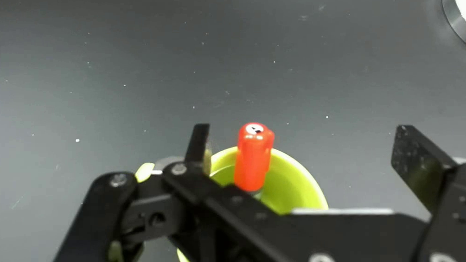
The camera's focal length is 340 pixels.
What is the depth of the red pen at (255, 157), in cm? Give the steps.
Real size ~ 1.9 cm
Edge pixels: (236, 155), (270, 160)
Size in pixels = sqrt((270 - 236)**2 + (160 - 155)**2) = 34 px
Distance from the camera = focal length * real size / size in pixels = 340 * 1.9 / 34 = 19.0 cm
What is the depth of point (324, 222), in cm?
9.2
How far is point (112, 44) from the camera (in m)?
0.327
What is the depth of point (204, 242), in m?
0.097
